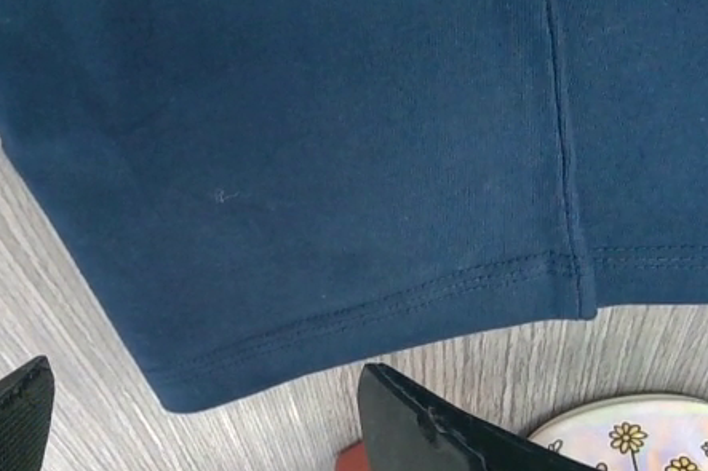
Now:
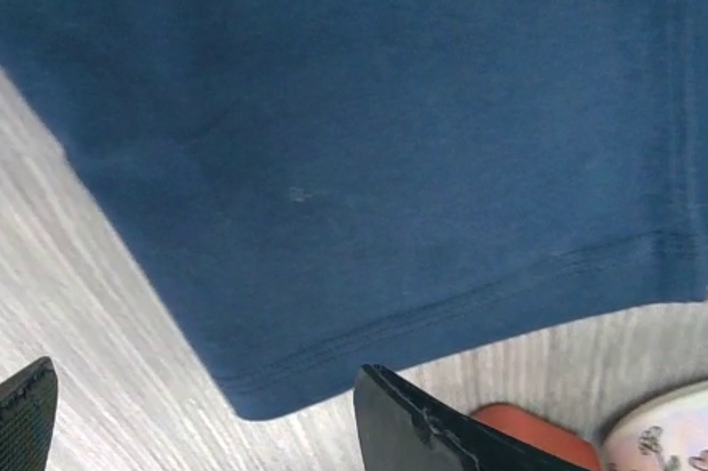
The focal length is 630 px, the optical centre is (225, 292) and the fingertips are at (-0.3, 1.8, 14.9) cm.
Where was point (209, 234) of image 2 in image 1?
[137, 228]
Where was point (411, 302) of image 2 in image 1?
[328, 305]
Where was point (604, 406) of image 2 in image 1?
[516, 419]
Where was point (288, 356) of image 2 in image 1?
[212, 352]
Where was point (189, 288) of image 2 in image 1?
[117, 279]
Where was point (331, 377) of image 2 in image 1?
[252, 375]
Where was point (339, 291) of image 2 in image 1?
[261, 291]
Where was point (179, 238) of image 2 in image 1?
[109, 230]
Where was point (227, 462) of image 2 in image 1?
[161, 458]
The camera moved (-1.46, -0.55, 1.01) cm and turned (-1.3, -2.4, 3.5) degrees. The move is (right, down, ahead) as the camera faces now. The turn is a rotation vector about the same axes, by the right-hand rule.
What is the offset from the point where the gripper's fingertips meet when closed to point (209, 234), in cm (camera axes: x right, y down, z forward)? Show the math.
Same point in image 1: (137, 228)
Lens distortion: small
Corrected for the turn = (137, 228) rotated by (1.3, 2.4, -3.5) degrees = (159, 219)
Disparity in x = 159 − 209 = -50 px
Pixels from centre = 159 − 225 = -66 px
Depth = (focal length × move right − pixels from centre × move ahead) / disparity = (630 × (-1.46) − (-66) × 1.01) / (-50) = (-919.8 − (-66.66)) / (-50) = -853.14 / (-50) = 17.1 cm
Right of the camera = (x − centre x) × depth / focal length = (209 − 225) × 17.1 / 630 = -0.4 cm
Down from the camera = (y − centre y) × depth / focal length = (234 − 292) × 17.1 / 630 = -1.6 cm
From the fingertips = (right, down, depth) − fingertips = (-0.4, -1.6, 17.1) − (-0.3, 1.8, 14.9) = (-0.1, -3.4, 2.2) cm
Between the fingers? no
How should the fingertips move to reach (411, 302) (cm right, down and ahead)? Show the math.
Same point in image 1: (328, 305)
Lens distortion: small
Corrected for the turn = (328, 305) rotated by (1.3, 2.4, -3.5) degrees = (355, 284)
Disparity in x = 355 − 411 = -56 px
Pixels from centre = 355 − 225 = 130 px
Depth = (focal length × move right − pixels from centre × move ahead) / disparity = (630 × (-1.46) − 130 × 1.01) / (-56) = (-919.8 − 131.3) / (-56) = -1051.1 / (-56) = 18.8 cm
Right of the camera = (x − centre x) × depth / focal length = (411 − 225) × 18.8 / 630 = 5.6 cm
Down from the camera = (y − centre y) × depth / focal length = (302 − 292) × 18.8 / 630 = 0.3 cm
From the fingertips = (right, down, depth) − fingertips = (5.6, 0.3, 18.8) − (-0.3, 1.8, 14.9) = (5.9, -1.5, 3.9) cm
Between the fingers? no
